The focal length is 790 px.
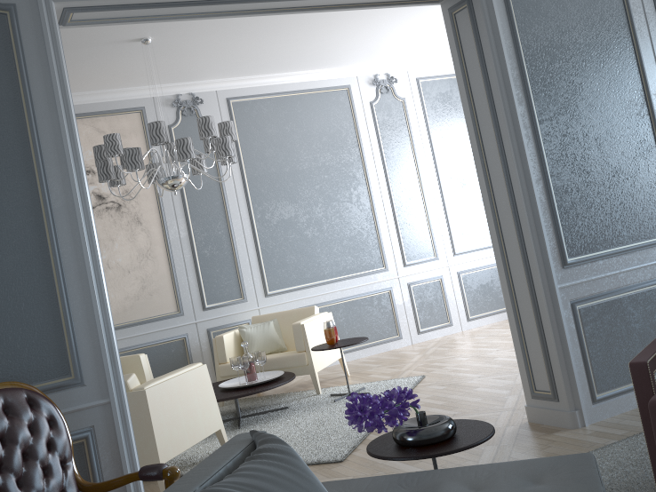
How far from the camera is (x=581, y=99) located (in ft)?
13.2

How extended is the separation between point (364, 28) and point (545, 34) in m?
2.60

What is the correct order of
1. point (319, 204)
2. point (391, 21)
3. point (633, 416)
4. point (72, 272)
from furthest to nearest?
1. point (319, 204)
2. point (391, 21)
3. point (633, 416)
4. point (72, 272)

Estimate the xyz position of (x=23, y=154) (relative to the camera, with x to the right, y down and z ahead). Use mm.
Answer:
(-1119, -337, 2830)

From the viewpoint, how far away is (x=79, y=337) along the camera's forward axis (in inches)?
113

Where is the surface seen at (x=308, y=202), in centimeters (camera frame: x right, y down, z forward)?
(-18, -40, 734)

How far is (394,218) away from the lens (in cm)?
771

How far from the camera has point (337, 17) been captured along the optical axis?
19.2 feet

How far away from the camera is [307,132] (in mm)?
7397

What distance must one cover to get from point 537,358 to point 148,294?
3.68 meters

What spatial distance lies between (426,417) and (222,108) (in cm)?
499

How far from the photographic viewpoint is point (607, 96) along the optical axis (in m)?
4.09

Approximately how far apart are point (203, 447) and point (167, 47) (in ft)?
9.37

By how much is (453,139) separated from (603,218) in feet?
13.8

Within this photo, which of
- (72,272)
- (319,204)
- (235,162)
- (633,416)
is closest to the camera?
(72,272)

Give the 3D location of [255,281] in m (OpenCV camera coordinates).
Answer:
(-0.65, 0.31, 7.04)

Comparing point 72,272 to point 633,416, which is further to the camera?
point 633,416

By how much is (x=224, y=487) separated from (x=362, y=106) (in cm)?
657

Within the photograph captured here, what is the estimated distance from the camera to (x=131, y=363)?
5901mm

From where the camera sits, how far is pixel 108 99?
660cm

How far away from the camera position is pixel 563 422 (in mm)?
3855

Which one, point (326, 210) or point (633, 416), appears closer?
point (633, 416)

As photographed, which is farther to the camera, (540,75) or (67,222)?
(540,75)
